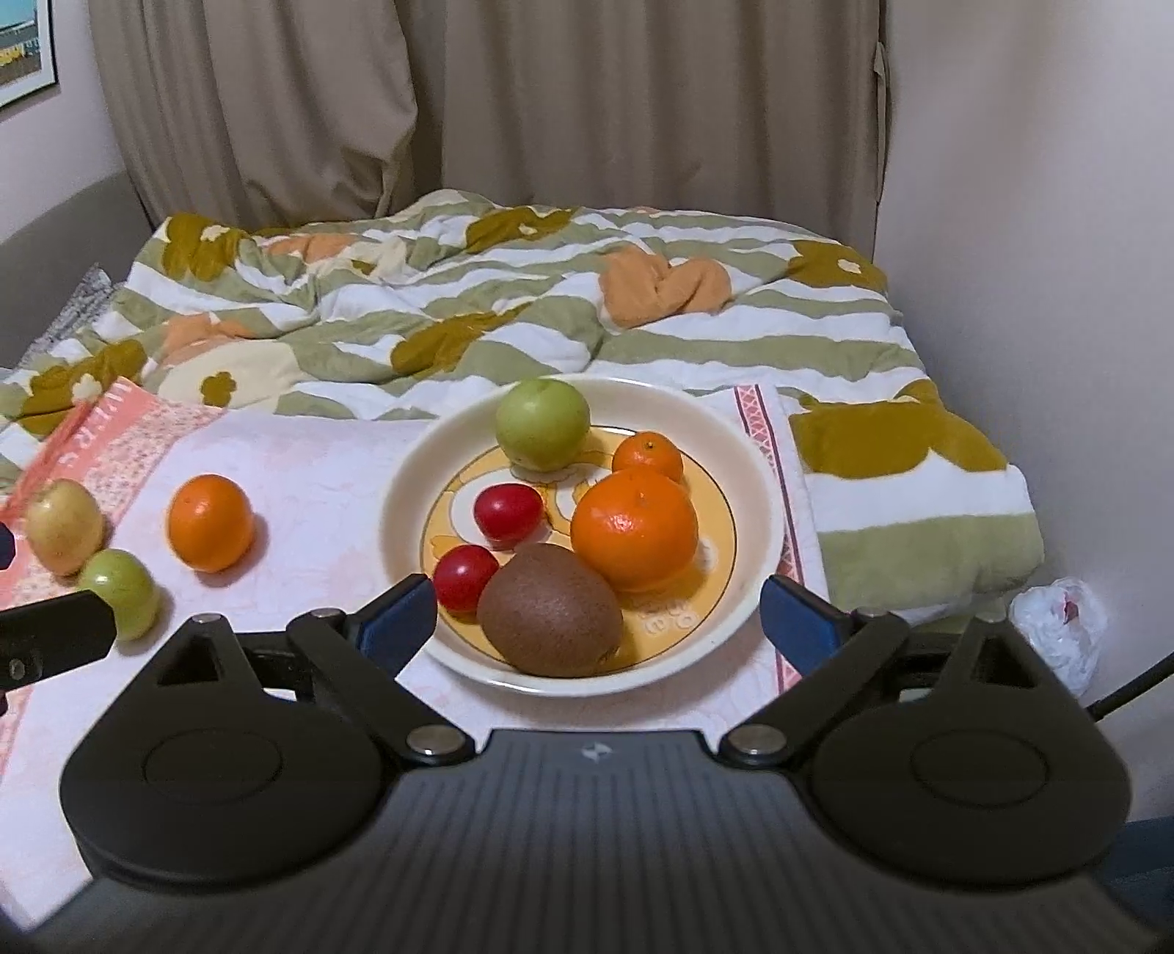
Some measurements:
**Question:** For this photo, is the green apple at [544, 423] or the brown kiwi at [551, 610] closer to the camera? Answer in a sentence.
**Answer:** The green apple at [544, 423] and the brown kiwi at [551, 610] differ in depth, and the closer of them is the brown kiwi.

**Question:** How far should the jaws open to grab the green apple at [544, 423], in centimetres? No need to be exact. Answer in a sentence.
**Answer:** A grasp on the green apple at [544, 423] requires a jaw opening of about 5 centimetres.

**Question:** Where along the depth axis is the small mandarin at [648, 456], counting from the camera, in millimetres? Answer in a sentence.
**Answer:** The camera sees the small mandarin at [648, 456] at a depth of 277 millimetres.

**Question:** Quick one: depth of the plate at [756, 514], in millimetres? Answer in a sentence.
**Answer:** The plate at [756, 514] appears at a camera distance of 259 millimetres.

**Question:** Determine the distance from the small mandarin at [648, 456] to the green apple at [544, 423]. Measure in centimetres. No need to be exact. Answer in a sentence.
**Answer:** The real-world distance between the small mandarin at [648, 456] and the green apple at [544, 423] is approximately 6 centimetres.

